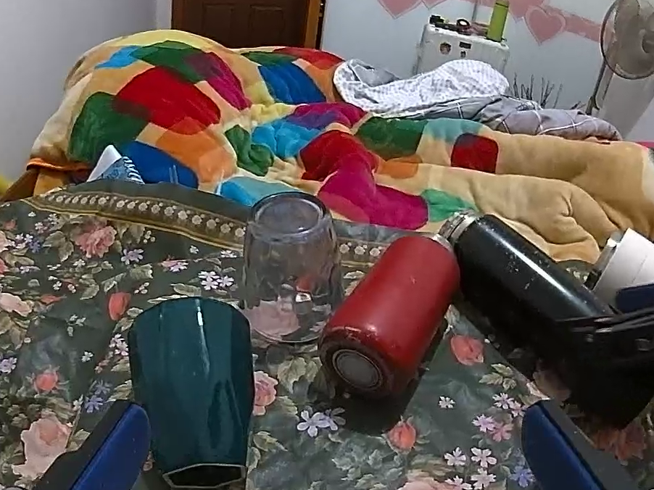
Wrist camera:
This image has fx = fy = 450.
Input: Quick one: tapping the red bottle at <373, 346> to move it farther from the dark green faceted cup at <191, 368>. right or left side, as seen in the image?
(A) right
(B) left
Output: (B) left
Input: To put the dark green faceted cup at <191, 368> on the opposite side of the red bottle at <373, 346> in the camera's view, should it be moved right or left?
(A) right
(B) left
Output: (A) right
